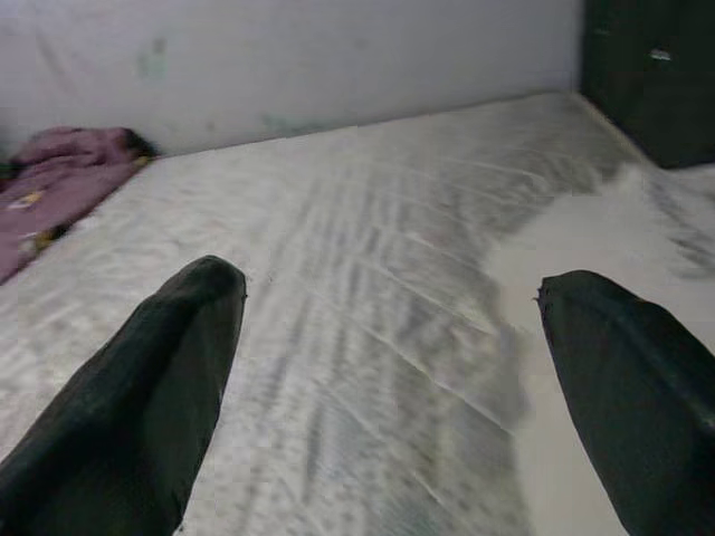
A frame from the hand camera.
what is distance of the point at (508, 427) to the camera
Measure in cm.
Approximately 46cm.
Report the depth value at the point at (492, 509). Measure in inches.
I'd say 16in.
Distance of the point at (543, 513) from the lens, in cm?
The point at (543, 513) sits about 30cm away.
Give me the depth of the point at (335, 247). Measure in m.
Maybe 0.79m.
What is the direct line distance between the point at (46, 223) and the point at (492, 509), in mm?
Around 1184mm, point to point.
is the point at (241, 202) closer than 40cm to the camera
No.
